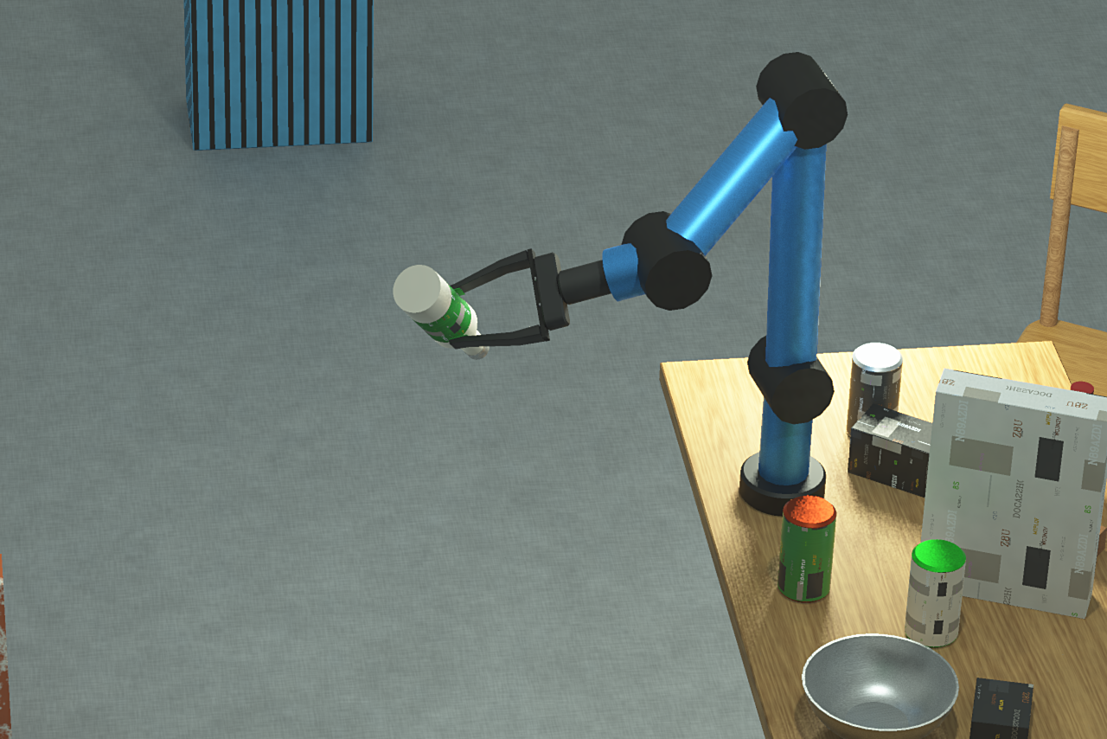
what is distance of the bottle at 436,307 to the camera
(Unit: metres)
4.88

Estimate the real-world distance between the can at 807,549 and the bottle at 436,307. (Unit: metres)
0.57

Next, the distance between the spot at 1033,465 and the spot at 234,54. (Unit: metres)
3.05

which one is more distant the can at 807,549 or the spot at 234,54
spot at 234,54

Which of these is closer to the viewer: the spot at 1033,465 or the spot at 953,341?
spot at 1033,465

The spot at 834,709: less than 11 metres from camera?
Yes.

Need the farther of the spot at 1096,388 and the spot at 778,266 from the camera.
spot at 1096,388

